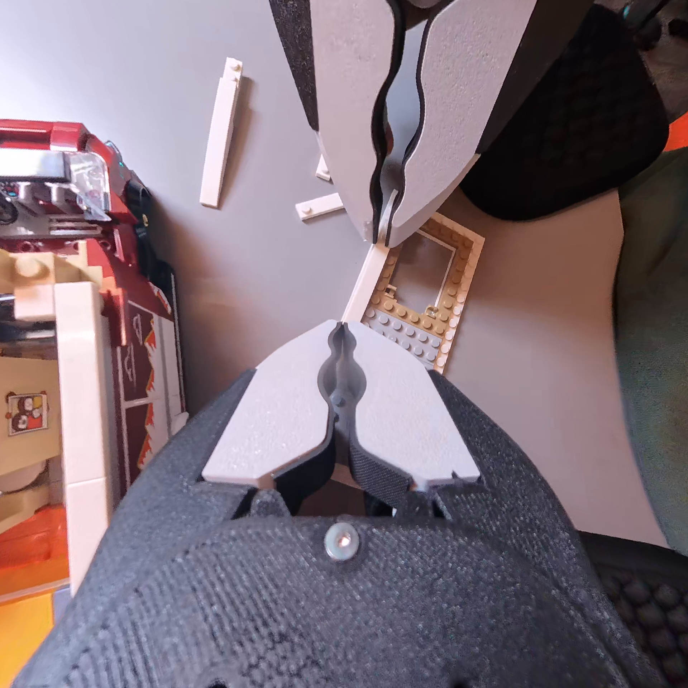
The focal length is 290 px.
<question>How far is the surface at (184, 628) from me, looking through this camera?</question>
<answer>About 4.1 cm.</answer>
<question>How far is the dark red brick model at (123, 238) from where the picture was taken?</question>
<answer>About 10.6 cm.</answer>
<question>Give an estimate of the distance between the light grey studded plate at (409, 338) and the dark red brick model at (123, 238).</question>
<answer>About 13.6 cm.</answer>
